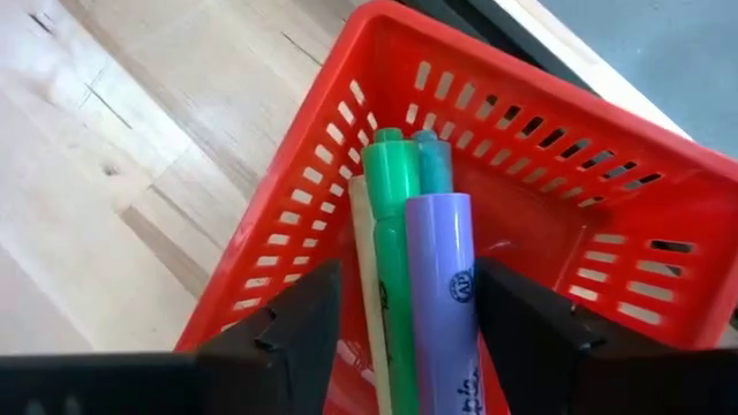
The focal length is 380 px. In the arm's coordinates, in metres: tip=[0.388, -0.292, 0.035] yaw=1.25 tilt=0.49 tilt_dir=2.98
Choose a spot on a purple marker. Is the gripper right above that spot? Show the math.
Purple marker: pixel (439, 211)
Going straight down, the gripper lands at: (410, 271)
Gap right in the image ≈ 0.008 m
Gap up in the image ≈ 0.015 m
Image right, in the arm's axes = (cos(yaw), sin(yaw)) = (cos(1.25), sin(1.25)) = (0.315, 0.949)
Image up, in the arm's axes = (-sin(yaw), cos(yaw)) = (-0.949, 0.315)
Move = gap right × image right + gap up × image up = 0.008 × (0.315, 0.949) + 0.015 × (-0.949, 0.315) = (-0.012, 0.012) m
Target = tip + move = (0.388, -0.292) + (-0.012, 0.012) = (0.376, -0.280) m
Length of the move = √((-0.012)² + 0.012²) = 0.017 m
Lined up (within 0.02 m)? 0.017 < 0.02, so yes
